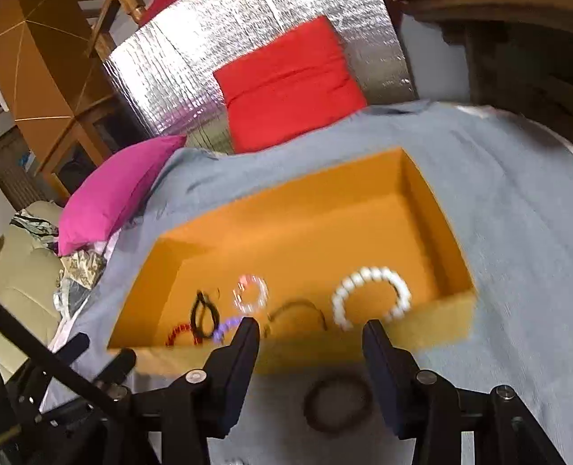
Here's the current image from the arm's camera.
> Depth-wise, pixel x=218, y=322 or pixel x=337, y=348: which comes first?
pixel x=337, y=348
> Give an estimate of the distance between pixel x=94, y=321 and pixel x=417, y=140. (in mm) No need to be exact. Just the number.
692
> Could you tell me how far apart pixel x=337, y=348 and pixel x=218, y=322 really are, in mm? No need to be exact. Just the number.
159
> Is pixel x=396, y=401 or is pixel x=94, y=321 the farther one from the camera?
pixel x=94, y=321
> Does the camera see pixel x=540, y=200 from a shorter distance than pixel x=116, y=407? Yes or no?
No.
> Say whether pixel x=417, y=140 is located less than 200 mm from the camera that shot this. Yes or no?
No.
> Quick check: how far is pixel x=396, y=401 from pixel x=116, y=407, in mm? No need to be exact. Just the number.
84
